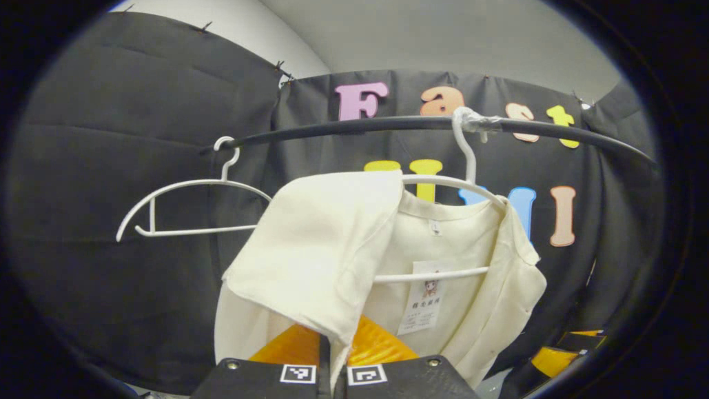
Operator: Has the dark rail seen at (374, 124) got more than 7 inches of space between it and the camera?
Robot: Yes.
Operator: What's the z-distance of the spot at pixel (260, 357) from the camera (inches)? Number only.
Robot: 2.8
Operator: Do you have the cream shirt in sight?
Robot: Yes.
